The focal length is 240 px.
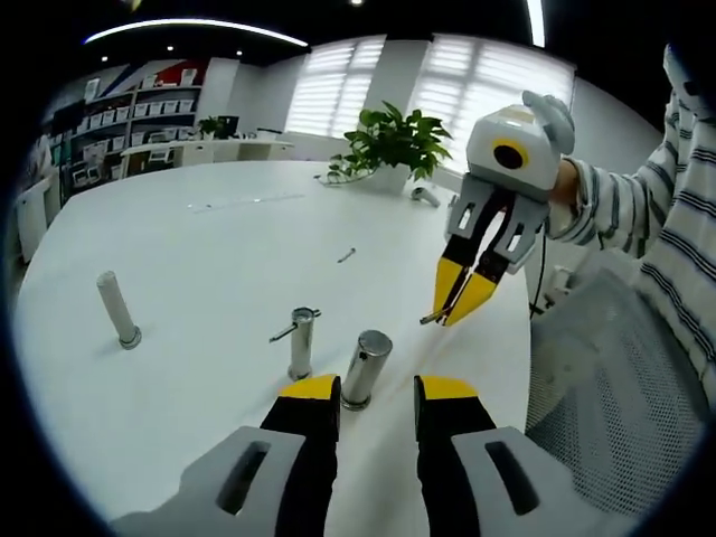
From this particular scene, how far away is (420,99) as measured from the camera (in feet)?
6.97

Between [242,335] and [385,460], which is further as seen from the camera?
[242,335]

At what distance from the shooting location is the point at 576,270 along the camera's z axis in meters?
1.67

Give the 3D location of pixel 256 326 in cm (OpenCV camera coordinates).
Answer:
(-10.3, 4.7, 18.9)

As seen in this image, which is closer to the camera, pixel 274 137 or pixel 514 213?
pixel 514 213

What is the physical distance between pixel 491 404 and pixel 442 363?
0.07 meters

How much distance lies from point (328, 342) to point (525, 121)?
234 millimetres

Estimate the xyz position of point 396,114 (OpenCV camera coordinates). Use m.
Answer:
(0.087, -0.593, 0.742)

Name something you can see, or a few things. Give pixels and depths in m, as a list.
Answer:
- loose cotter pin [348, 256]: 0.345 m

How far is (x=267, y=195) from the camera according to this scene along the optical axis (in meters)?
0.51

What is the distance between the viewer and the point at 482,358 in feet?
0.74

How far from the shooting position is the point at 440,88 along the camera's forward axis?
1.96m

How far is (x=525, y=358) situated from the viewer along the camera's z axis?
24.0cm

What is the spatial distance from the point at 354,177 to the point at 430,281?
0.60 metres

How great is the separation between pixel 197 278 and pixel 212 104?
535.3 centimetres

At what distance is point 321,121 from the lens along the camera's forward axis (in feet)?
9.85

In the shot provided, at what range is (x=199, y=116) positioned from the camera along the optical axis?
295.4cm

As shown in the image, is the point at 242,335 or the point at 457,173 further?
the point at 457,173
